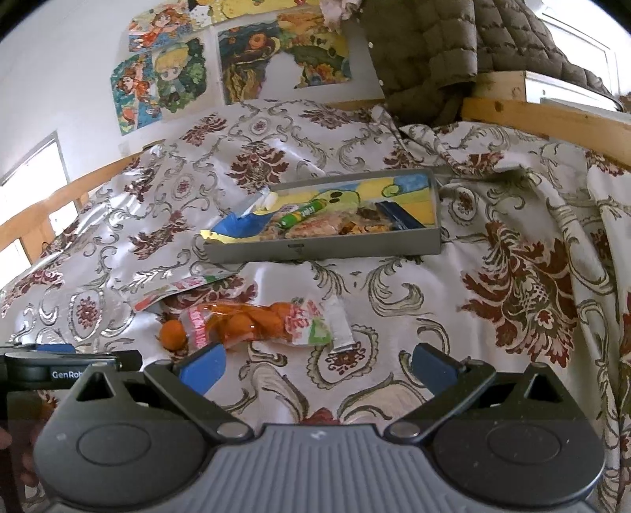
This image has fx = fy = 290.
**Depth of the grey tray at [323, 247] from the viewer?
A: 37.4 cm
B: 11.7 cm
C: 6.6 cm
D: 21.0 cm**
A

**Depth of the loose orange ball snack at [174, 334] from the viewer?
A: 10.8 cm
B: 48.1 cm
C: 17.7 cm
D: 29.2 cm**
D

**Depth of the quilted olive jacket at [426, 51] from the viewer?
A: 58.7 cm
B: 82.4 cm**
A

**Depth of the flat red-and-white packet at [178, 288] from the viewer?
A: 35.7 cm
B: 18.6 cm**
A

**Depth of the point at [557, 358] from the viewer?
A: 98.3 cm
B: 29.4 cm
C: 16.1 cm
D: 53.7 cm**
C

**Depth of the point at [459, 168] from the viewer?
A: 42.5 cm
B: 21.1 cm**
A

